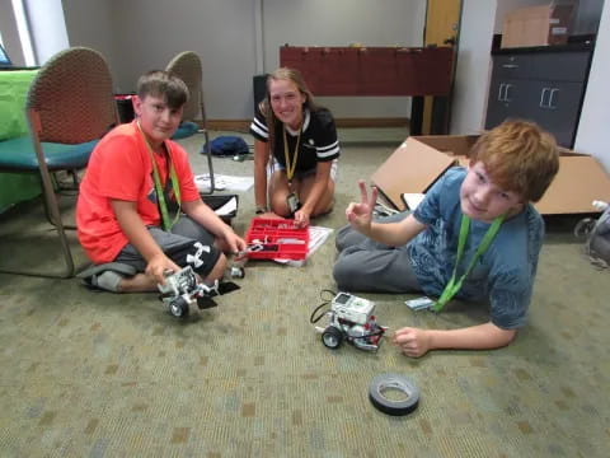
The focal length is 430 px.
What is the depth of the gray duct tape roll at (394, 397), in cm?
99.4
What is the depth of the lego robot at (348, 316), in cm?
115.0
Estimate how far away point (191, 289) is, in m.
1.251
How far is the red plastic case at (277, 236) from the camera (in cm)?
175.2
